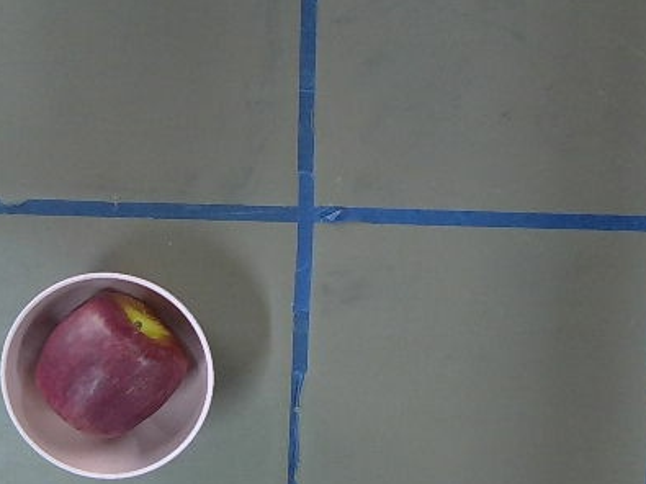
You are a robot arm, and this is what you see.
**Question:** the depth at pixel [440, 213], in inches? Tell me briefly.
**Answer:** Maybe 19 inches.

**Question:** Along the viewing direction, how far away is pixel [401, 273], in inches? Answer in a sentence.
**Answer:** Pixel [401, 273] sits about 19 inches away.

**Question:** How far from the camera would you say pixel [159, 321] is, in inches? Answer in a sentence.
**Answer:** I'd say 18 inches.

**Question:** Where along the depth axis is pixel [579, 192], counting from the camera, in inches? Tell me briefly.
**Answer:** About 19 inches.

**Question:** Say the depth of pixel [17, 116]. In inches, please. Tell me briefly.
**Answer:** Depth: 18 inches.

**Question:** Find the distance between pixel [440, 213] and pixel [269, 215]. In inches, please. Tell me briefly.
**Answer:** 4 inches or so.

